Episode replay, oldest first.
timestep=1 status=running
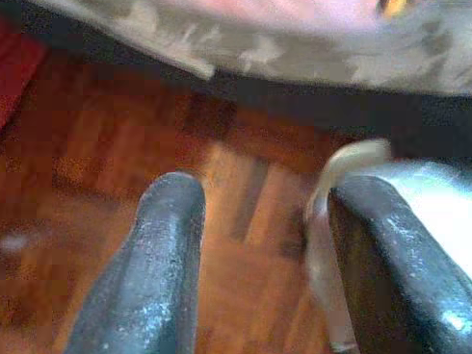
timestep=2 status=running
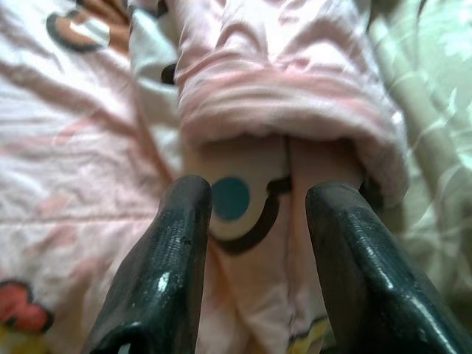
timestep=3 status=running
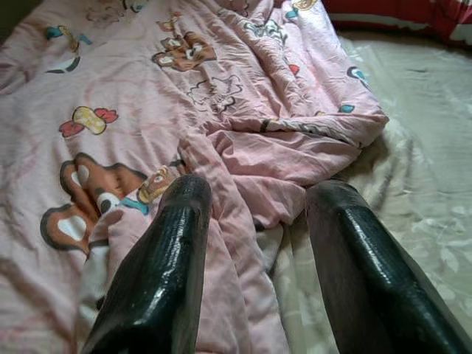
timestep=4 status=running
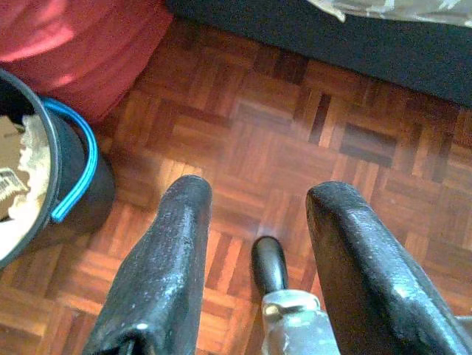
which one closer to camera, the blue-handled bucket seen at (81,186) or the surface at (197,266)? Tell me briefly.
Should be the surface at (197,266).
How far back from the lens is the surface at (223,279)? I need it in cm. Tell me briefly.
The depth is 65.8 centimeters.
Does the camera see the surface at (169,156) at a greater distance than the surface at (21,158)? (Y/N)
Y
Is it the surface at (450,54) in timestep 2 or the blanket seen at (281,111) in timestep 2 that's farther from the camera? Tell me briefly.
I'd go with the surface at (450,54) in timestep 2.
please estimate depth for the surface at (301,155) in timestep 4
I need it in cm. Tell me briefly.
I'd estimate 69.3 centimeters.
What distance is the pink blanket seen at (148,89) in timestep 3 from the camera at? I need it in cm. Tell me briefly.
About 64.3 centimeters from the camera.
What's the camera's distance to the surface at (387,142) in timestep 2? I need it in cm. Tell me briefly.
Depth: 15.3 centimeters.
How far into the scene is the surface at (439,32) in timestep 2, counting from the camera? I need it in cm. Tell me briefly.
31.0 centimeters.
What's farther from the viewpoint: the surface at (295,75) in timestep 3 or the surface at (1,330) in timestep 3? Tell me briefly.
That's the surface at (295,75) in timestep 3.
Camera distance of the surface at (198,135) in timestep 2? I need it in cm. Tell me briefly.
It's about 16.4 centimeters away.
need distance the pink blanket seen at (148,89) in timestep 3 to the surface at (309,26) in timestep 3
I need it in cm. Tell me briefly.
Straight line: 51.3 centimeters.
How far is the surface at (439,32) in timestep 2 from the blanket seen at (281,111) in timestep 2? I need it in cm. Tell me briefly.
About 28.2 centimeters, straight-line.
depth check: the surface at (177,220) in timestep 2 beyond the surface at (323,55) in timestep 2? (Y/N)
N
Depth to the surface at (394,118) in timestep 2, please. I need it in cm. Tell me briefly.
Roughly 20.2 centimeters from the viewpoint.
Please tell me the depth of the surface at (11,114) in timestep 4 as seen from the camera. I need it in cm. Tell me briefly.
The surface at (11,114) in timestep 4 sits about 45.6 centimeters away.
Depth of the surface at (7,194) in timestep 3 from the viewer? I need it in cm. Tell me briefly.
Looks like 41.3 centimeters.
